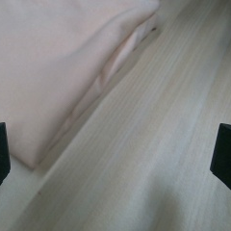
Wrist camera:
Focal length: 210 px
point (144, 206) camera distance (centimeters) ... 11.5
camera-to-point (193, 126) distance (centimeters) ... 14.5
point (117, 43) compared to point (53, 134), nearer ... point (53, 134)
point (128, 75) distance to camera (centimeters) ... 16.0
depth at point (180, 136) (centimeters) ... 14.0
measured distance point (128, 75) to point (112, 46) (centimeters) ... 3.2
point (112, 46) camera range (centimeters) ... 17.3
